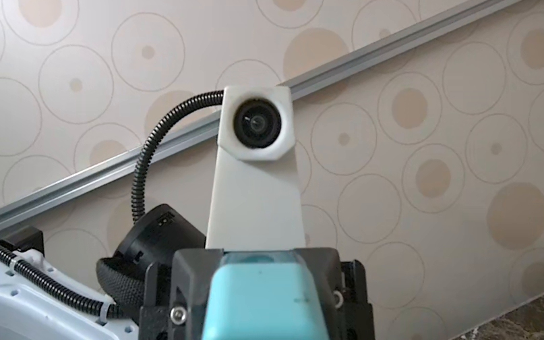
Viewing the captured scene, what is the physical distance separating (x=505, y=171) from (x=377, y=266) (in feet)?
0.819

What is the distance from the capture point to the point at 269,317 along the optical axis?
3.61 inches

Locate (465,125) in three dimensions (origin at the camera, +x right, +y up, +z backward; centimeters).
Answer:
(30.4, 6.5, -71.6)

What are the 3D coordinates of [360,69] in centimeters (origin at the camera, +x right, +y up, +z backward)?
(13.1, 13.9, -66.6)

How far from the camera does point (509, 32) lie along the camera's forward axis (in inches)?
27.80

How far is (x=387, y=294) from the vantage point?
73.4cm

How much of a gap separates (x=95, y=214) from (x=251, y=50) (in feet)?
1.060

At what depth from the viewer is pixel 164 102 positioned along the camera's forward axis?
26.03 inches

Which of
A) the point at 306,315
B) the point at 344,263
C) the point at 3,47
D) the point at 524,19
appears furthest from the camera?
the point at 524,19

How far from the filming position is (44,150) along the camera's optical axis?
64.9 cm

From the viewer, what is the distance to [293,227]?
21.2 centimetres

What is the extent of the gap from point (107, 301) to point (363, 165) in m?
0.456

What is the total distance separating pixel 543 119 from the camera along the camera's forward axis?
0.729 meters

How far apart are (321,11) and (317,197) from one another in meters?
0.263

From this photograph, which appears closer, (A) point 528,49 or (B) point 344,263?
(B) point 344,263

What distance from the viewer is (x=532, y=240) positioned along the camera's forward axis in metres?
0.751

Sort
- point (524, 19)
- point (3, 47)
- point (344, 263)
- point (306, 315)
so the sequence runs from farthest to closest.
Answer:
point (524, 19)
point (3, 47)
point (344, 263)
point (306, 315)

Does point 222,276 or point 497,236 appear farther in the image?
point 497,236

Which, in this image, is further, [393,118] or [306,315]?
[393,118]

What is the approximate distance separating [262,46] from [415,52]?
0.234m

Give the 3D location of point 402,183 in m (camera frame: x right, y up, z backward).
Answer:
(0.205, -0.019, -0.716)

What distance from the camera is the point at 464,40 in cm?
70.0

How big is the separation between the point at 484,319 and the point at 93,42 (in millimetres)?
736
